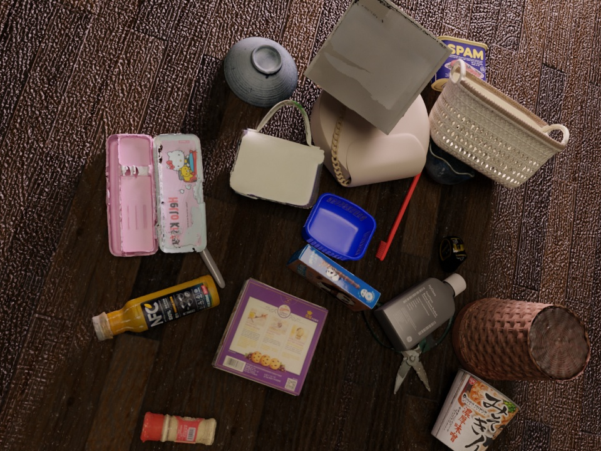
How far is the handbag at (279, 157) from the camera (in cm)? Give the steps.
Endpoints: (286, 99), (286, 205)
Physical span: about 18.1 cm
Span in pixels = 205 - 99 = 106 px
Focal length: about 570 px
Depth = focal length * physical span / span in pixels = 570 * 18.1 / 106 = 97.3 cm
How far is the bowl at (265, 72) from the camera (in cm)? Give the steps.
Endpoints: (223, 72), (297, 72)
Physical span: about 13.2 cm
Span in pixels = 297 - 223 = 74 px
Depth = focal length * physical span / span in pixels = 570 * 13.2 / 74 = 101.7 cm
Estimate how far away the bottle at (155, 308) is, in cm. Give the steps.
Endpoints: (94, 329), (217, 288)
Physical span: about 20.2 cm
Span in pixels = sqrt((217 - 94)^2 + (329 - 288)^2) = 130 px
Depth = focal length * physical span / span in pixels = 570 * 20.2 / 130 = 88.6 cm
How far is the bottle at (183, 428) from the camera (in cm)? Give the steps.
Endpoints: (142, 426), (214, 433)
Physical span: about 11.1 cm
Span in pixels = sqrt((214 - 142)^2 + (433 - 426)^2) = 72 px
Depth = focal length * physical span / span in pixels = 570 * 11.1 / 72 = 87.9 cm
